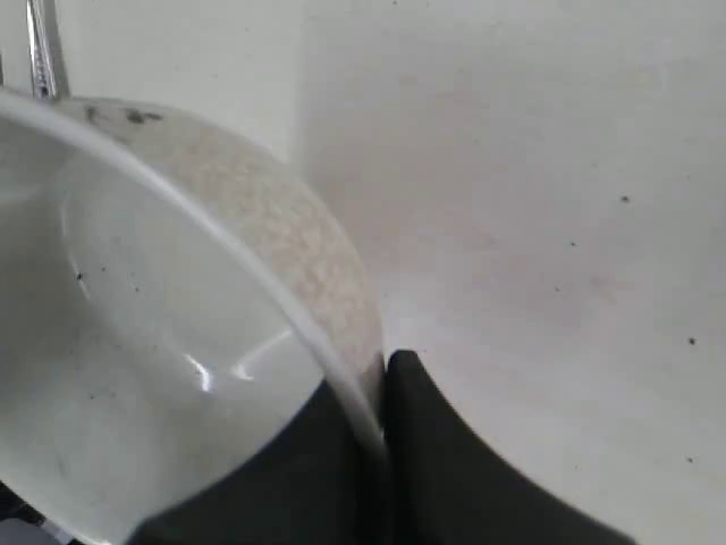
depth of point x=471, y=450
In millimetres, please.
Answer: It's about 78 mm away.
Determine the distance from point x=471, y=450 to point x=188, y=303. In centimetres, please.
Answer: I get 10.4 cm.
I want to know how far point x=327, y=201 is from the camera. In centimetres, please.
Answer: About 21.1 cm from the camera.
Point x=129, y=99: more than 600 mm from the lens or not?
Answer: no
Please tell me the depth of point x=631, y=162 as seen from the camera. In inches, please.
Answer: 6.4 in or so.
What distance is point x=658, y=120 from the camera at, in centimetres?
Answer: Close to 15.6 cm.
